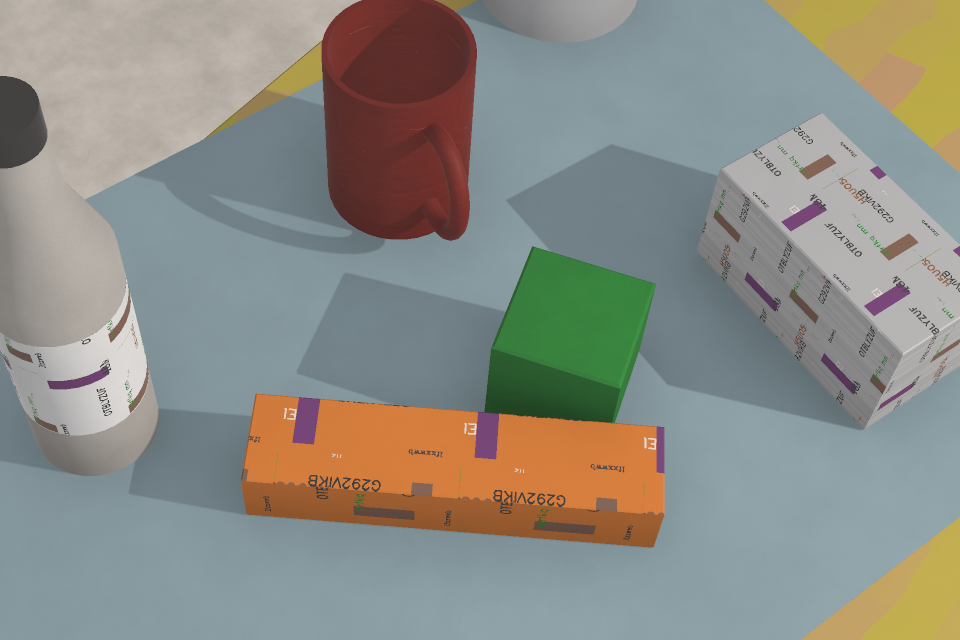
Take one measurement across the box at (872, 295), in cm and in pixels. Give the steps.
Physical span ≈ 15.1 cm
Endpoints: (742, 156), (946, 374)
Span in the image = √((946 − 742)² + (374 − 156)²) = 299 px
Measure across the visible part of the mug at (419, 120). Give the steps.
Physical span ≈ 7.4 cm
Endpoints: (325, 120), (472, 120)
Span in the image = 472 − 325 = 147 px
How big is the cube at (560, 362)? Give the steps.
Physical span ≈ 7.7 cm
Endpoints: (544, 416), (591, 264)
Span in the image = √((591 − 544)² + (416 − 264)²) = 159 px
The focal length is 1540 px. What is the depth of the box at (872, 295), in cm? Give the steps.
Distance = focal length × physical span ÷ span in the image = 1540 × 15.1 ÷ 299 = 77.8 cm
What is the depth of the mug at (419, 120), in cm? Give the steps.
Distance = focal length × physical span ÷ span in the image = 1540 × 7.4 ÷ 147 = 77.5 cm
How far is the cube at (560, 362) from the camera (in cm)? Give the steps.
Distance = focal length × physical span ÷ span in the image = 1540 × 7.7 ÷ 159 = 74.6 cm
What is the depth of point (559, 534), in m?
0.72
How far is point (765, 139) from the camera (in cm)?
87.4
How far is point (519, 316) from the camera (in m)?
0.72
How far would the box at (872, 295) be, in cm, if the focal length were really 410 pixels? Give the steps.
Distance = focal length × physical span ÷ span in the image = 410 × 15.1 ÷ 299 = 20.7 cm
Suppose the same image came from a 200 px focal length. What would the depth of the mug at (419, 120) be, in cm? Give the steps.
Distance = focal length × physical span ÷ span in the image = 200 × 7.4 ÷ 147 = 10.1 cm
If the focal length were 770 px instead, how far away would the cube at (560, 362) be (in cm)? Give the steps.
Distance = focal length × physical span ÷ span in the image = 770 × 7.7 ÷ 159 = 37.3 cm
